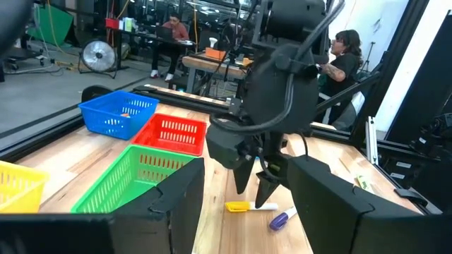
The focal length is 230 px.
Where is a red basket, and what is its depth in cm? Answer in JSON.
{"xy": [170, 133], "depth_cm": 50.7}
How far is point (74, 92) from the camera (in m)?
2.95
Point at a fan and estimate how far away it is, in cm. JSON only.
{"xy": [97, 53], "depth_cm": 347.8}
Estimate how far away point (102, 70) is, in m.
3.61
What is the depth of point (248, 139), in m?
0.26
